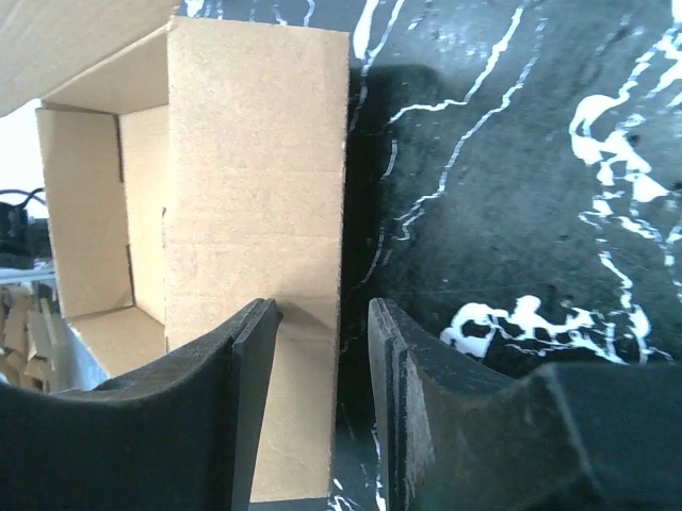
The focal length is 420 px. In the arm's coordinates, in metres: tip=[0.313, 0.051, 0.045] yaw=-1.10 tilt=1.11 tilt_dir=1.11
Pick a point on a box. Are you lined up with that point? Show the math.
Box: pixel (193, 133)
Where the gripper would land if lowered straight down: (319, 306)
Error right in the image ≈ -0.025 m
Error up in the image ≈ 0.059 m
Image right, in the arm's axes = (cos(yaw), sin(yaw)) = (cos(-1.10), sin(-1.10)) = (0.454, -0.891)
Image up, in the arm's axes = (-sin(yaw), cos(yaw)) = (0.891, 0.454)
Move = error right × image right + error up × image up = -0.025 × (0.454, -0.891) + 0.059 × (0.891, 0.454) = (0.041, 0.049) m
Goal = tip + move = (0.313, 0.051) + (0.041, 0.049) = (0.354, 0.100) m
Distance to move = √(0.041² + 0.049²) = 0.064 m
Lined up (within 0.02 m)? 0.064 ≥ 0.02, so no
